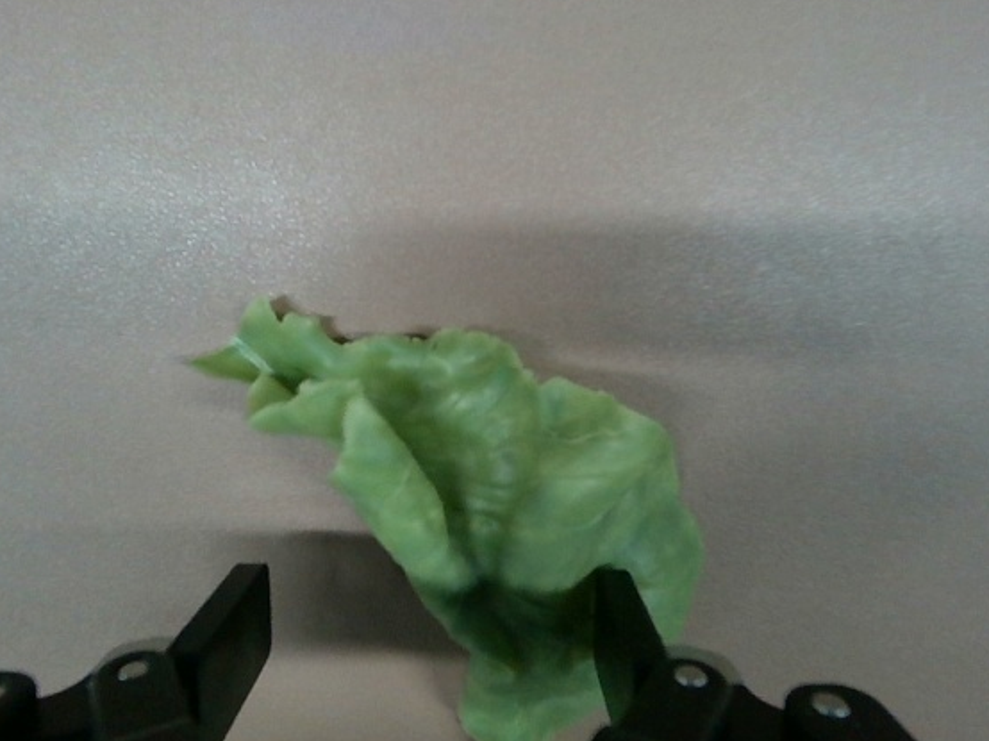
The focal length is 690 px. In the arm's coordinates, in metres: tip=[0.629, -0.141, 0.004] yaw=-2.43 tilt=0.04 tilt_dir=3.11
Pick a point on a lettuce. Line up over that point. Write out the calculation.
Lettuce: pixel (488, 488)
Where the gripper would land: (431, 611)
Error right in the image ≈ 0.013 m
Error up in the image ≈ 0.040 m
Image right, in the arm's axes = (cos(yaw), sin(yaw)) = (cos(-2.43), sin(-2.43)) = (-0.757, -0.653)
Image up, in the arm's axes = (-sin(yaw), cos(yaw)) = (0.653, -0.757)
Move = error right * image right + error up * image up = 0.013 * (-0.757, -0.653) + 0.040 * (0.653, -0.757) = (0.016, -0.039) m
New position = tip + move = (0.629, -0.141) + (0.016, -0.039) = (0.645, -0.180) m
Distance to move = sqrt(0.016^2 + (-0.039)^2) = 0.042 m
Lined up already (within 0.02 m)? 0.042 >= 0.02, so no
